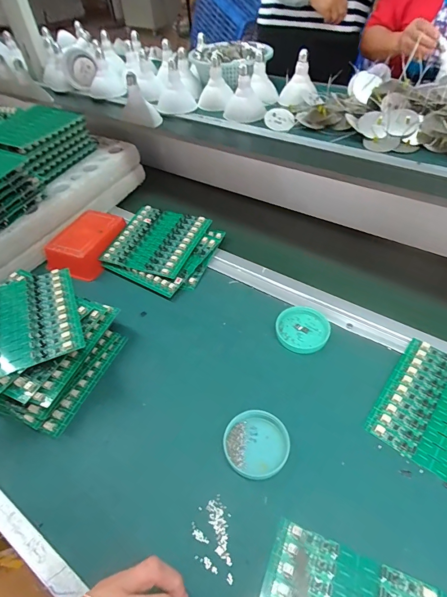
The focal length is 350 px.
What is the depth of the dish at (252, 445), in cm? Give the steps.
Edges: (256, 409), (256, 480)
True span ~ 7.2 cm
Span in the image = 480 - 409 = 71 px
Distance from the camera = focal length * true span / span in the image = 350 * 7.2 / 71 = 35.5 cm
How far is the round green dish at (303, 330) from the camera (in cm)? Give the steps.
Edges: (274, 329), (331, 329)
True span ~ 7.2 cm
Span in the image = 331 - 274 = 57 px
Distance from the camera = focal length * true span / span in the image = 350 * 7.2 / 57 = 44.2 cm
